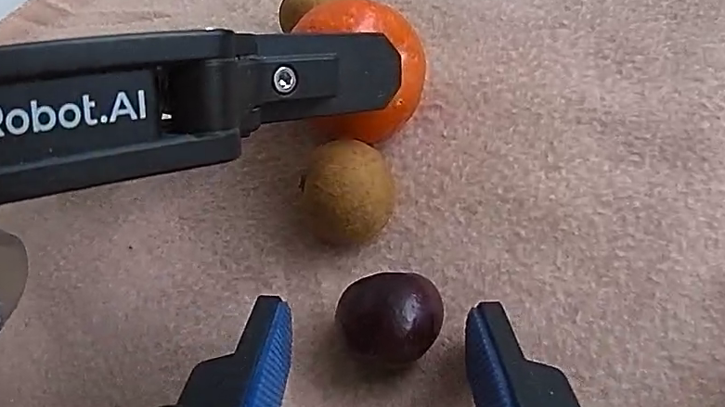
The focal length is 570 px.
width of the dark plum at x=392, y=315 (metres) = 0.023
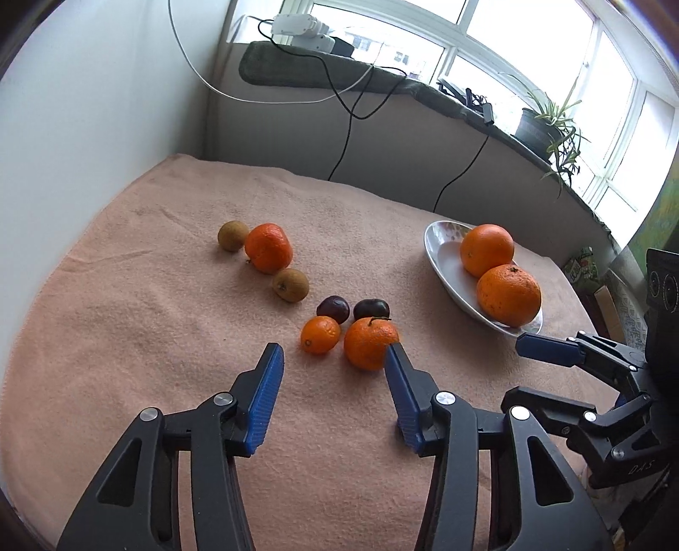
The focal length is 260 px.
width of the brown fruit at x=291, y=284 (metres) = 0.028
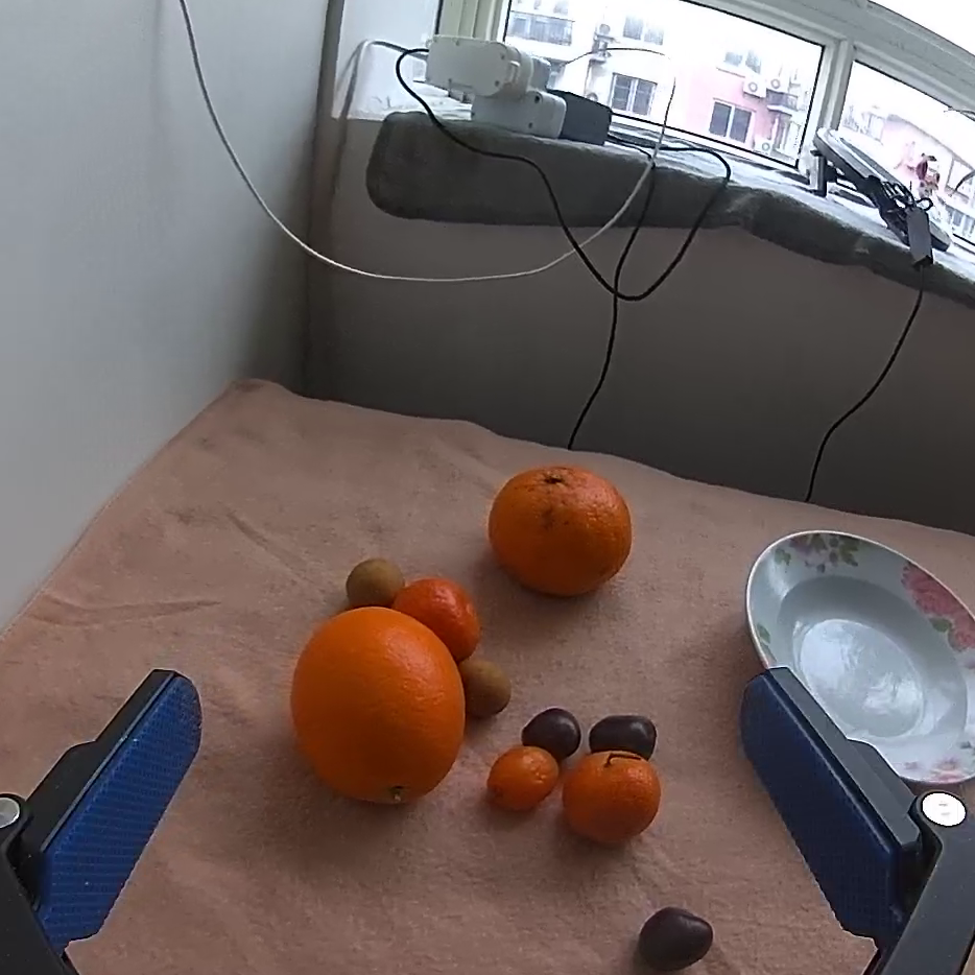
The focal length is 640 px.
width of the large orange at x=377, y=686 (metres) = 0.061
